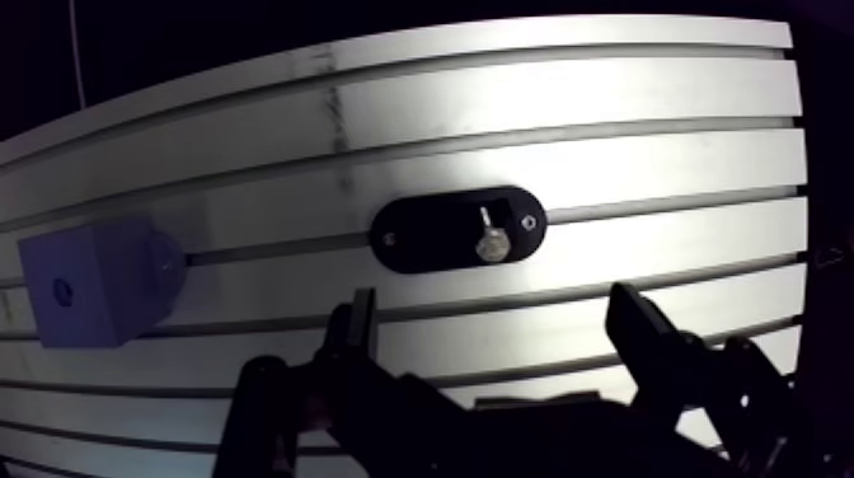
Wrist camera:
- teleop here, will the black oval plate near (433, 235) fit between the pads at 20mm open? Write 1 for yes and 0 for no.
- 0
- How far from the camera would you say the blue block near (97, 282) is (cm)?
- 24.3cm
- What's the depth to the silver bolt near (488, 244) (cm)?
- 24.0cm
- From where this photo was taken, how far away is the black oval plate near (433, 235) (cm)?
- 27.5cm
